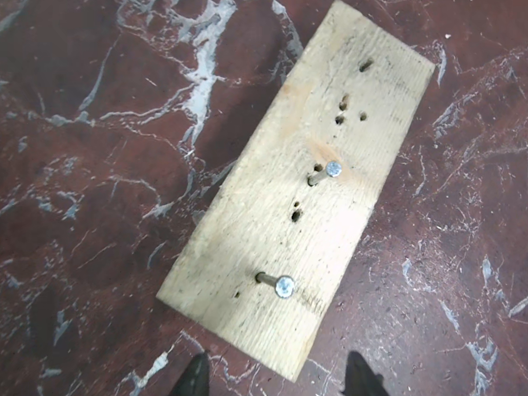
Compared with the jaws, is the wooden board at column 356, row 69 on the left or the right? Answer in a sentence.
Relative to my fingers, the wooden board at column 356, row 69 is on my right.
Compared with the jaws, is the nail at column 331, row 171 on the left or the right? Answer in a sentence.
Relative to my fingers, the nail at column 331, row 171 is on my right.
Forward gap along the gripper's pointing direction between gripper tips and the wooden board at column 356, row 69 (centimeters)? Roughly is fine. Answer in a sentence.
Projected onto the approach axis, the distance from the fingertips to the wooden board at column 356, row 69 comes to 15 cm.
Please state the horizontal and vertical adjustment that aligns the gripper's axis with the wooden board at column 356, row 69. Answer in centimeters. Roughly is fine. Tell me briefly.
Shift 5 cm to the right and 6 cm up.
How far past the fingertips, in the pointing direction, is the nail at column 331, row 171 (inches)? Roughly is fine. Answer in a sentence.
The approach-axis offset between the TCP and the nail at column 331, row 171 is 4 in.
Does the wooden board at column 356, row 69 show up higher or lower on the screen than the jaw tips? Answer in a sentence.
In the shot, the wooden board at column 356, row 69 appears higher than the jaw tips.
